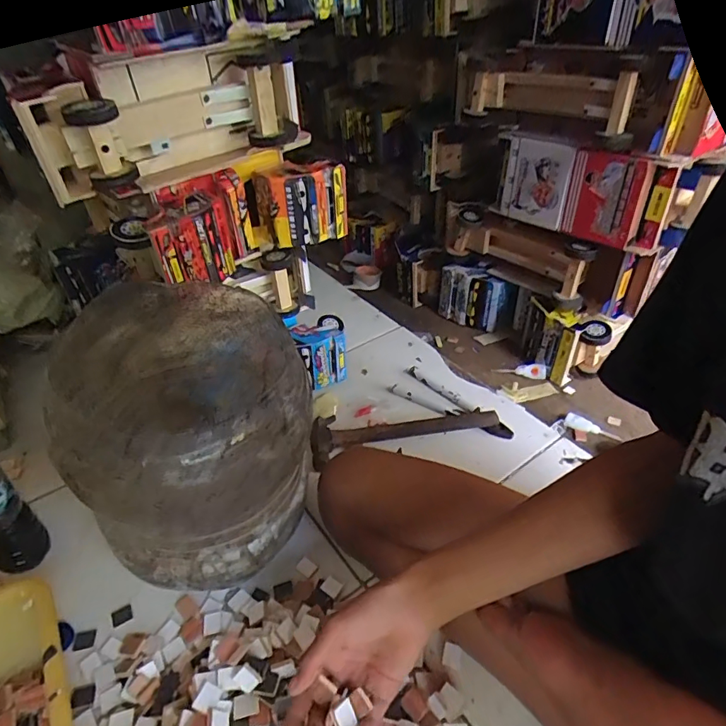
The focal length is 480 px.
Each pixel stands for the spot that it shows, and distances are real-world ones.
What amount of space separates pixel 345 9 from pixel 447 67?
58.7cm

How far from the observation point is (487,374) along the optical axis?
1057mm

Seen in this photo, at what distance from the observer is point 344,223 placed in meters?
0.70

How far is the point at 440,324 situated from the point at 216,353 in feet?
2.45

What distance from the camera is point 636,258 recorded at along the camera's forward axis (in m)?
0.89

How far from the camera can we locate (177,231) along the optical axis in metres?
0.54

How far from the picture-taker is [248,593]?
57.5 centimetres

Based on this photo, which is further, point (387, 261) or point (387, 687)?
point (387, 261)

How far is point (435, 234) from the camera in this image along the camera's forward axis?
129.7cm

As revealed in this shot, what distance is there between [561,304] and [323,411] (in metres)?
0.56

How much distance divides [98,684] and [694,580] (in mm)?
574

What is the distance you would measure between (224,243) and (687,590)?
58.7 cm

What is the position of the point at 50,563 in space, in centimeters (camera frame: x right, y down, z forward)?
(-42.4, 27.2, 65.0)

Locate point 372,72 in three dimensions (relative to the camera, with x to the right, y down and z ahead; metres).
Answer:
(0.028, -0.821, 1.354)

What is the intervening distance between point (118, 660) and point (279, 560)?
0.644 ft

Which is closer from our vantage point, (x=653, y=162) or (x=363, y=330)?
(x=653, y=162)

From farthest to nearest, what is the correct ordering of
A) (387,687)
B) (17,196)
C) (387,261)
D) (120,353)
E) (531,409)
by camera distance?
(387,261) → (531,409) → (17,196) → (120,353) → (387,687)

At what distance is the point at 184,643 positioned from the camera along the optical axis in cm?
54.0

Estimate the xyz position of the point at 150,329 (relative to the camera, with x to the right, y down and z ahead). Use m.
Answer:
(-0.239, -0.038, 0.540)

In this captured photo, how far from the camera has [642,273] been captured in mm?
908

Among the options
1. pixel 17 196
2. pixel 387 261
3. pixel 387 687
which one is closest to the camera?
pixel 387 687

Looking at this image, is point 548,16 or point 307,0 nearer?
point 307,0

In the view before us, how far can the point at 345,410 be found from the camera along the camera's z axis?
82.1 centimetres
